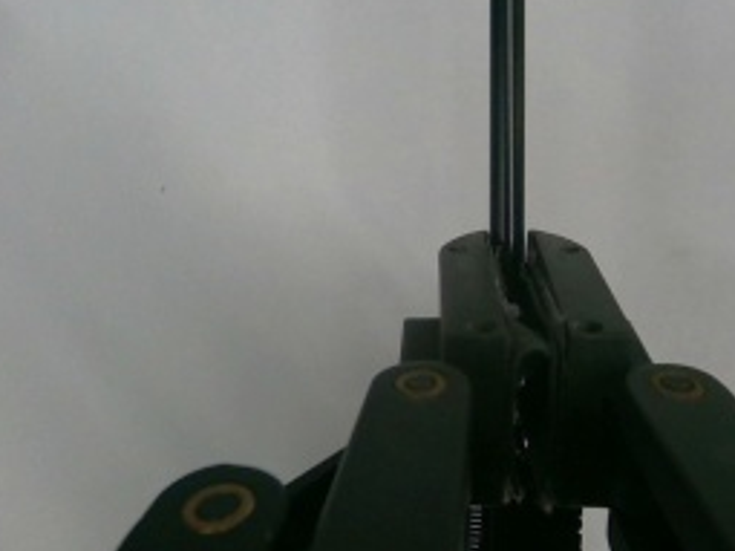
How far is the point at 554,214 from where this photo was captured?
0.161 meters

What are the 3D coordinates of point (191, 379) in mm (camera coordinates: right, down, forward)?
(-46, 27, 174)

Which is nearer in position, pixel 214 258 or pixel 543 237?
pixel 543 237

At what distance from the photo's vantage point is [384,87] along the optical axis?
0.563 ft

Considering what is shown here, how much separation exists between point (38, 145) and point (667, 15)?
6.99 inches

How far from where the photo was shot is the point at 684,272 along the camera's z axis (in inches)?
6.09

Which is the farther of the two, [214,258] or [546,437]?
[214,258]

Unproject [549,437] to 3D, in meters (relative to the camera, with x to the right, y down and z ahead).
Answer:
(0.024, 0.021, 0.079)

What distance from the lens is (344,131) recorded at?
172 millimetres

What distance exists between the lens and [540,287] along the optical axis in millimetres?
91

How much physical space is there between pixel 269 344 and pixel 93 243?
56mm

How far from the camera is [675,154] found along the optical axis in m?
0.157

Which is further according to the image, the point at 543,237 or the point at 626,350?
the point at 543,237

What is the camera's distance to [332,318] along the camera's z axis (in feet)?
0.554

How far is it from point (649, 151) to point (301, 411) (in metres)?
0.115

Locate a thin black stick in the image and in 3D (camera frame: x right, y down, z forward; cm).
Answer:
(505,73), at (2.2, -3.1, 9.5)

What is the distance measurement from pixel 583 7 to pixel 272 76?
0.289 feet

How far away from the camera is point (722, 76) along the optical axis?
0.157 metres
